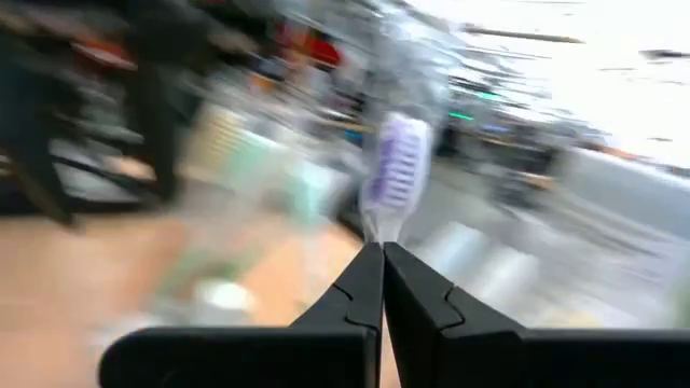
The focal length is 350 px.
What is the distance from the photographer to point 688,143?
130.97 inches

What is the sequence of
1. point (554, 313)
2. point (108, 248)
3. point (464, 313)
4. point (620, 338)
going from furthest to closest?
point (108, 248), point (554, 313), point (464, 313), point (620, 338)

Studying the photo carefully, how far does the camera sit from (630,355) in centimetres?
3.4

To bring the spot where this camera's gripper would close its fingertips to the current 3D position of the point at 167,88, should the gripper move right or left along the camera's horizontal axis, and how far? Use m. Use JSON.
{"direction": "left", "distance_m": 0.087}

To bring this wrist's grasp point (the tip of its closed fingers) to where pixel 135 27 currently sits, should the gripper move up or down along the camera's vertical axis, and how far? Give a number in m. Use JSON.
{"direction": "up", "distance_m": 0.089}

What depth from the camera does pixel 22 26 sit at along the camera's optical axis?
12.5 centimetres

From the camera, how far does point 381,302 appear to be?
2.65 inches

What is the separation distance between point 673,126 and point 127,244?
4.625 meters

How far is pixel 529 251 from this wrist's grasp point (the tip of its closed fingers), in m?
0.191

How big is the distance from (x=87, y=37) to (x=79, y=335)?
0.202 m

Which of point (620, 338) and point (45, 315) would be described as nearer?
point (620, 338)

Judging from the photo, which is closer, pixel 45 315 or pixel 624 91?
pixel 45 315

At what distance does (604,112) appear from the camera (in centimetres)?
353.0

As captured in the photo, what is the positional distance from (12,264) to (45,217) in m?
0.085

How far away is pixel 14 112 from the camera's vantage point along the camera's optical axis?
0.372 feet

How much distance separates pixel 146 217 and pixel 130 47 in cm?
30.6

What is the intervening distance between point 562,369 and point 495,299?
0.264 m

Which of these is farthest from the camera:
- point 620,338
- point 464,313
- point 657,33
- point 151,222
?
point 657,33

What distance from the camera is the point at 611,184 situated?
206 mm

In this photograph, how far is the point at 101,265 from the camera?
306mm

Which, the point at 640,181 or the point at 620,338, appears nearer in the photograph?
the point at 620,338

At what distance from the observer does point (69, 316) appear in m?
0.247

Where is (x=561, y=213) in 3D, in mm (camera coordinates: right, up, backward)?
(144, -12, -232)

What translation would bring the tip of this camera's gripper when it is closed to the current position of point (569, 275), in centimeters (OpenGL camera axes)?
(13.2, -3.2, -11.1)

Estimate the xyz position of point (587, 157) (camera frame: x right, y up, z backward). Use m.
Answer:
(0.160, 0.025, -0.229)

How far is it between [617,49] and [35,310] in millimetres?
4568

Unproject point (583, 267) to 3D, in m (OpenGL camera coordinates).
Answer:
(0.147, -0.045, -0.214)
